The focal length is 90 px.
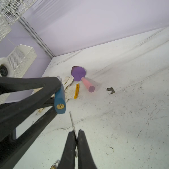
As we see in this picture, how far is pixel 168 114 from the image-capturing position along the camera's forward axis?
245 millimetres

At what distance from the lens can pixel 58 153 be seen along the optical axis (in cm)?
31.1

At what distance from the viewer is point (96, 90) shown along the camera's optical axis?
379mm

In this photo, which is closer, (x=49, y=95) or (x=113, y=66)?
(x=49, y=95)

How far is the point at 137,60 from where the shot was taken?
1.201 feet

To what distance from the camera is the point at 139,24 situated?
427mm

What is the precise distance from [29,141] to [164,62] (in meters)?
0.392

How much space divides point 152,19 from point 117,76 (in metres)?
0.262

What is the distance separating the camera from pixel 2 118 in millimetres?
58

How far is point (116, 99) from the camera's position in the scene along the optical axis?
1.051 feet

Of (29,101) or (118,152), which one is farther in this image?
(118,152)

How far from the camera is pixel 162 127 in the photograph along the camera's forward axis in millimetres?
237

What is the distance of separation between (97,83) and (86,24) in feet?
1.024

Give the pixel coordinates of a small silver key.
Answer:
(72, 120)

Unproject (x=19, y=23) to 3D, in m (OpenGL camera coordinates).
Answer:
(-0.429, 0.378, -0.578)

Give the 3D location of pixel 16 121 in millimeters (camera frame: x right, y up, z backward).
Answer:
(-50, -25, -66)

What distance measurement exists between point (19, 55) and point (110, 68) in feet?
1.807

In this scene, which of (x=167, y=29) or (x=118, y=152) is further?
(x=167, y=29)

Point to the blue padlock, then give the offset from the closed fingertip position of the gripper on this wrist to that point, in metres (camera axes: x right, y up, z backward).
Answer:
(59, 95), offset (-0.015, 0.038, 0.000)
